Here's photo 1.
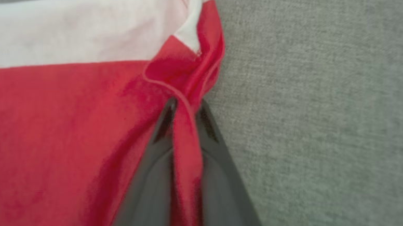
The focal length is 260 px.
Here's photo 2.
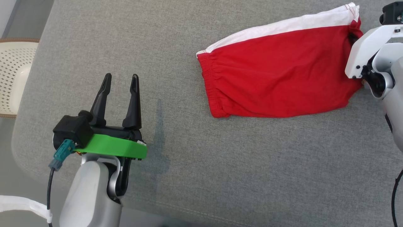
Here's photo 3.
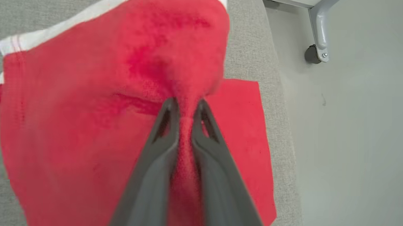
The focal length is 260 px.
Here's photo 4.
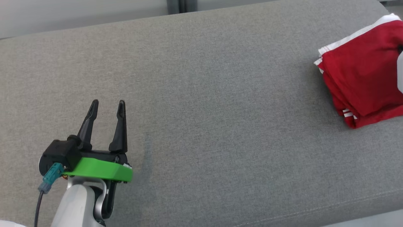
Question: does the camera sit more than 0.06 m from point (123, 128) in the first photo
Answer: yes

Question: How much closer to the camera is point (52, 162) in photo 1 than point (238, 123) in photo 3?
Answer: 0.197 m

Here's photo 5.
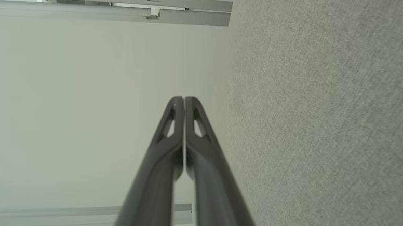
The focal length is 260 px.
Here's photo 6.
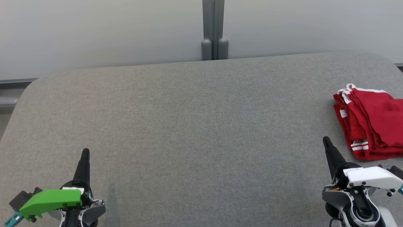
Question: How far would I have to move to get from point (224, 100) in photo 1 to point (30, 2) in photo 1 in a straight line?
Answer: 0.091 m

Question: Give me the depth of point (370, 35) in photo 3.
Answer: 0.998 m

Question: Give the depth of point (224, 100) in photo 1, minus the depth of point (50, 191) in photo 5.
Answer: -1.041 m

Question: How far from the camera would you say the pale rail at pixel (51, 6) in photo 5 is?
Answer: 0.623 m

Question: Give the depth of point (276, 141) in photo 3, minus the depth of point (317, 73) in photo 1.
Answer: 0.221 m

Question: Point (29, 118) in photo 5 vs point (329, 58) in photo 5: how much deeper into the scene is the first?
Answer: 0.666 m

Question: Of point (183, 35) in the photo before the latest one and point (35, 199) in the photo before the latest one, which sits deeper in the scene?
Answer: point (35, 199) in the photo before the latest one

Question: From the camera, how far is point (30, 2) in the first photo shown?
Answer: 0.097 m

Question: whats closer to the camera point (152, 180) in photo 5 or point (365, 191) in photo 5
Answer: point (152, 180) in photo 5

